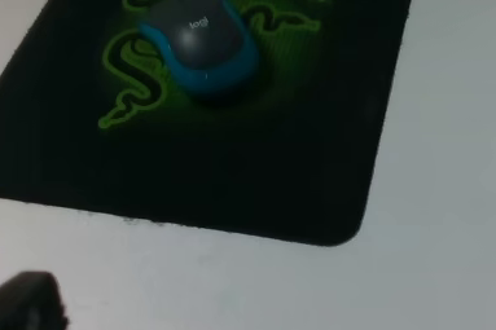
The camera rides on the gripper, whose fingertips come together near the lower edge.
Prompt: the mouse at pixel 196,45 less than 65 centimetres from the end effector fingertips
Reply YES or NO.
Response: YES

